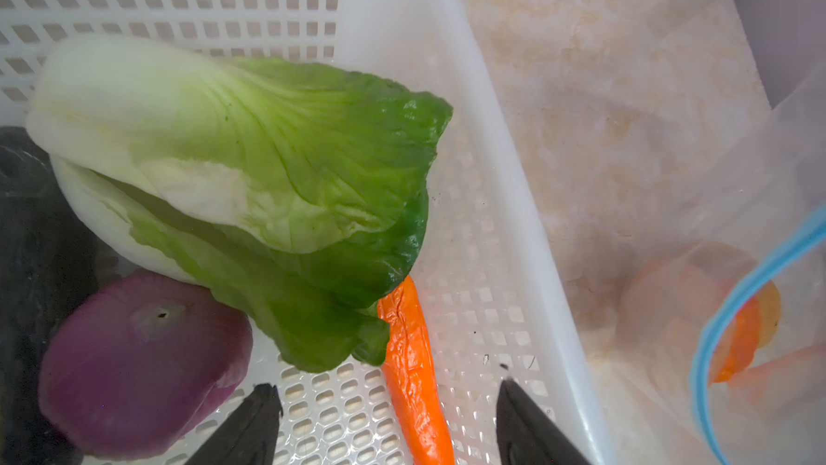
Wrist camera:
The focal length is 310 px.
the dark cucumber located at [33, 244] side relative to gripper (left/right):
Left
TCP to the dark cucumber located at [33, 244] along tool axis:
5.9 cm
